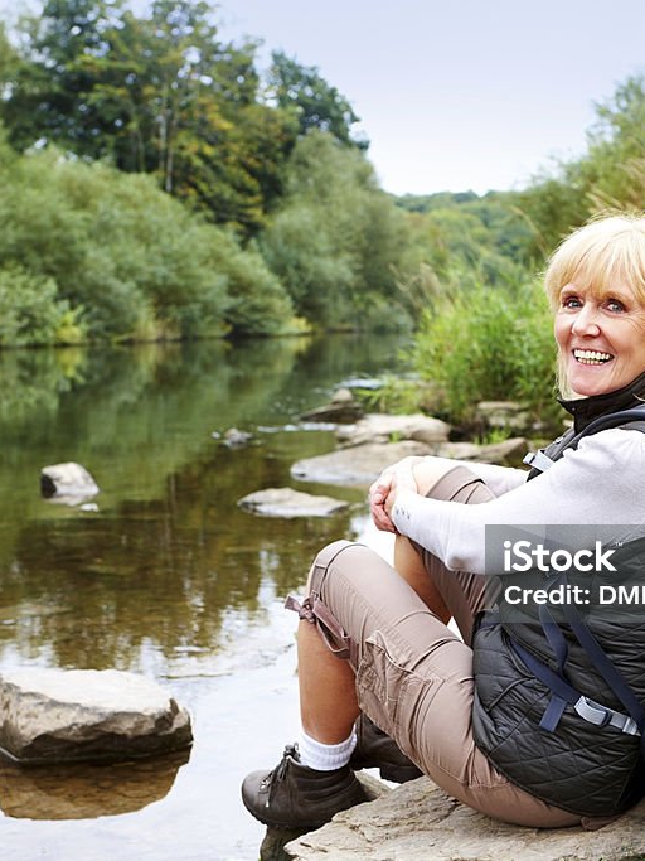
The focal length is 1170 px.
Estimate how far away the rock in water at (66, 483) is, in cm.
774.6
